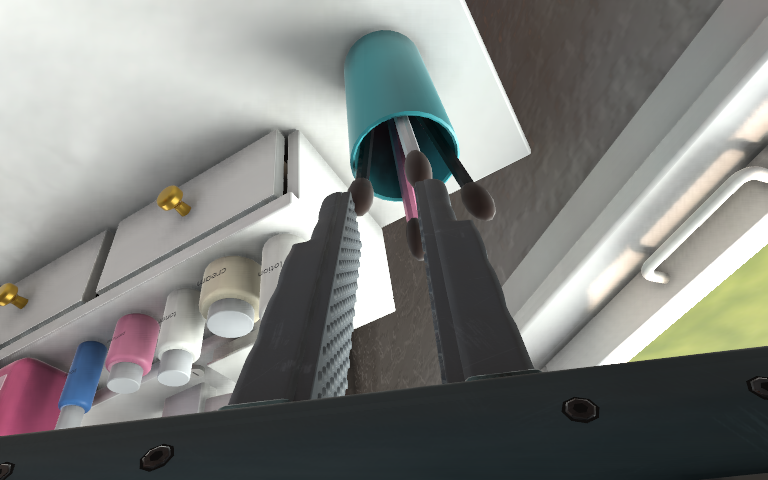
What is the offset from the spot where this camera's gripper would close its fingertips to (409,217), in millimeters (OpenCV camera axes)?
(15, -5, 135)

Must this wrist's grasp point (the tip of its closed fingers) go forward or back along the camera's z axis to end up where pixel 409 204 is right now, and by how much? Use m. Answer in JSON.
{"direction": "forward", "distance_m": 0.141}

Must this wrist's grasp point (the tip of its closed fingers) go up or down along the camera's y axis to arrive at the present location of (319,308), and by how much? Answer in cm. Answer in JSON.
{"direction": "down", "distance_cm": 2.7}

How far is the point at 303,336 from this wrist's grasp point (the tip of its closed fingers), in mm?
100

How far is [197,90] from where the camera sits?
0.424 m

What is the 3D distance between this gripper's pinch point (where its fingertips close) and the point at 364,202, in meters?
0.103

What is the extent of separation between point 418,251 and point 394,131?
109 millimetres

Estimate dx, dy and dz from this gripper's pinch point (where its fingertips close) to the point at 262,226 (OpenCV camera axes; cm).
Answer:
(-9.1, 0.0, 18.0)

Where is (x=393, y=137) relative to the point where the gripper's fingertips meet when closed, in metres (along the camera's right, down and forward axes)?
(0.006, -0.065, 0.179)

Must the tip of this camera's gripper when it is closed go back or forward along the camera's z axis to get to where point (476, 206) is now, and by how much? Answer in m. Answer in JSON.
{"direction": "forward", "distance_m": 0.090}

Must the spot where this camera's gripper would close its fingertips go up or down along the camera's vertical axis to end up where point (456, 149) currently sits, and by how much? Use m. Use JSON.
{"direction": "up", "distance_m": 0.048}

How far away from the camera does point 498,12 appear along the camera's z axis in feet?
2.720

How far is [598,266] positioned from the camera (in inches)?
19.66

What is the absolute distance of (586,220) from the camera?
1.752 feet

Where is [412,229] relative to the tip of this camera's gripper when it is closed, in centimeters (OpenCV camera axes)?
(1.7, 0.4, 12.5)

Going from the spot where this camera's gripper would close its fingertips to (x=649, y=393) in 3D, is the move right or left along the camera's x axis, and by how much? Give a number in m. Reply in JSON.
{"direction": "right", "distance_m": 0.034}

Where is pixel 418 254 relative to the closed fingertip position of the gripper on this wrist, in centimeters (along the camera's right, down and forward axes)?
(2.0, 1.9, 11.8)

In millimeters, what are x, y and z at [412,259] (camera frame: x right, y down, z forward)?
(54, 37, 986)
